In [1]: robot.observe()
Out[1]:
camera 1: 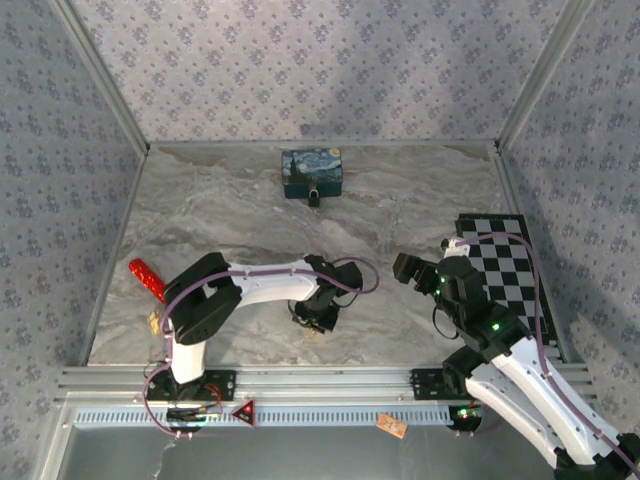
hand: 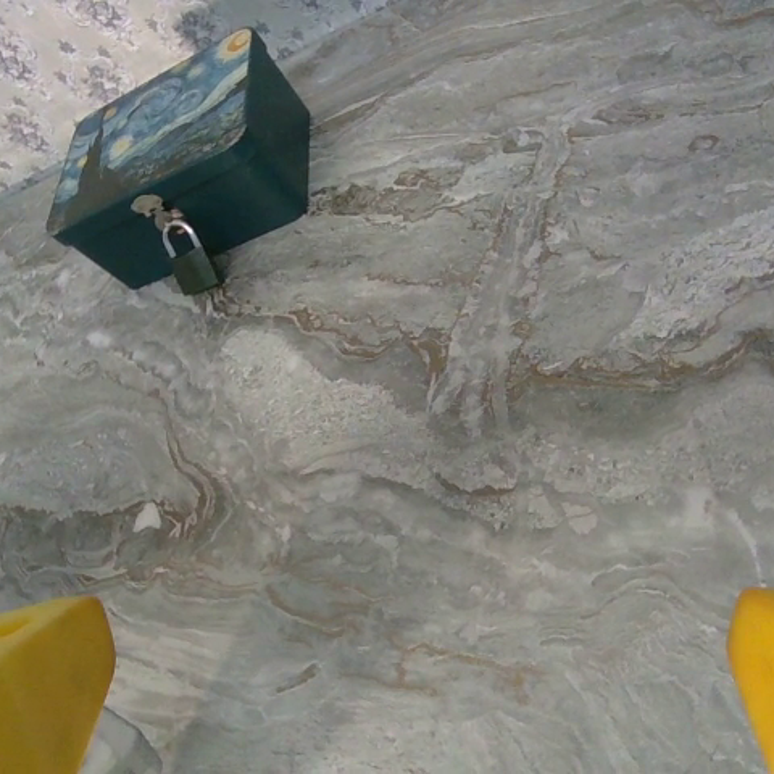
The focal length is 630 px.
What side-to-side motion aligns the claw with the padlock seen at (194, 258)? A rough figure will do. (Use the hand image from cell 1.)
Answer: 0.15 m to the left
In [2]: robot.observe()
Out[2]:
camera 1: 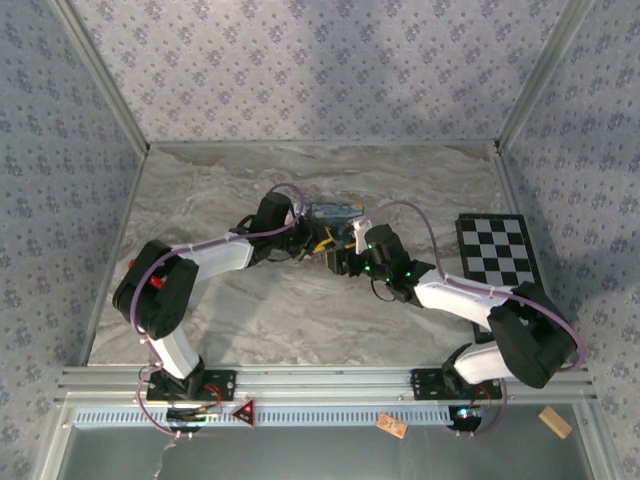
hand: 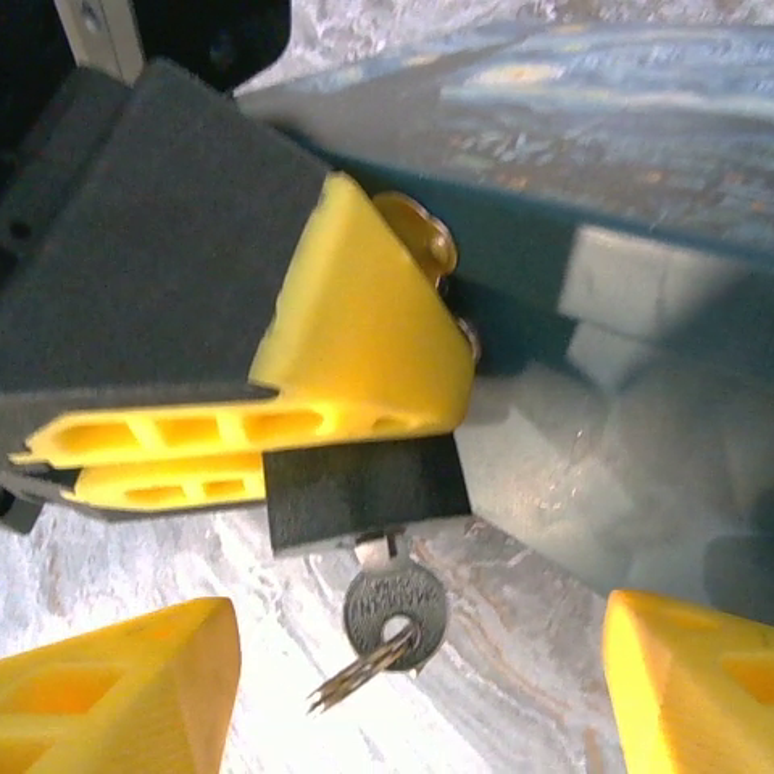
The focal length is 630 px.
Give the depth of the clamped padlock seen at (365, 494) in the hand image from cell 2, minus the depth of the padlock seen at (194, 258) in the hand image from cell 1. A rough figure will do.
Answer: -0.34 m
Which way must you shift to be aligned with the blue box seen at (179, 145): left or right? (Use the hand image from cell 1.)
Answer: left
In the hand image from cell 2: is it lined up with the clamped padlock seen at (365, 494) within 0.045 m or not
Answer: yep
